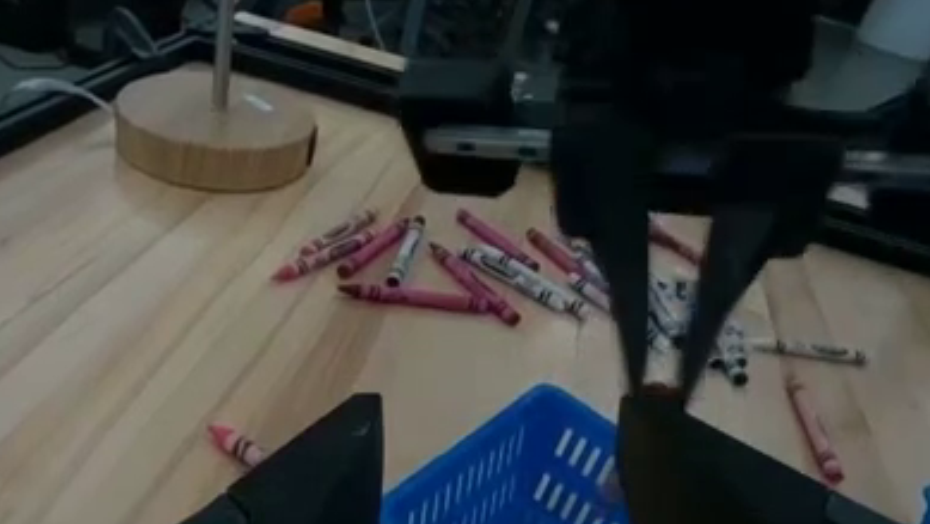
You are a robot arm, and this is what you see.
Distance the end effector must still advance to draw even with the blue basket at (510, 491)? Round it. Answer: 0.19 meters.
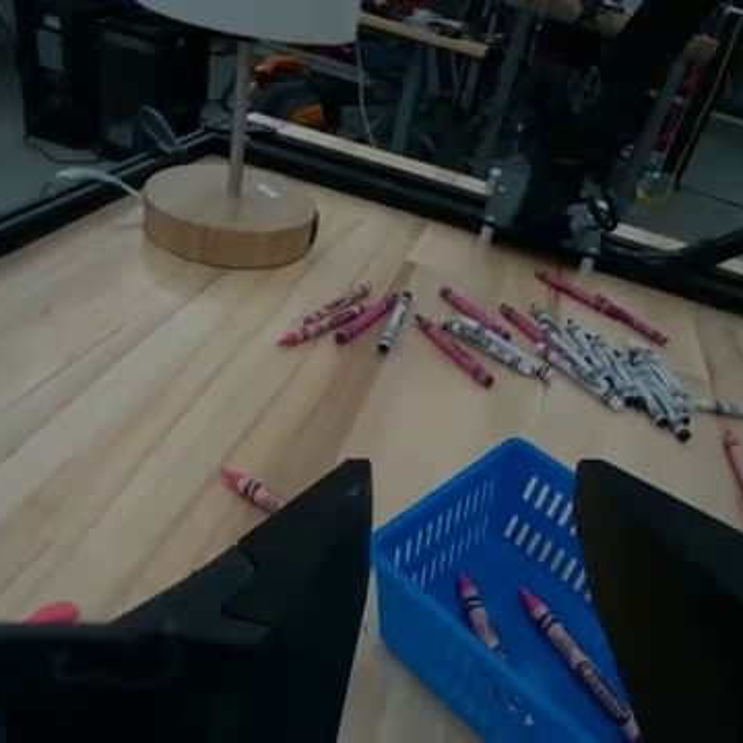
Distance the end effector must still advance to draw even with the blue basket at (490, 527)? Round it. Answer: 0.19 meters.
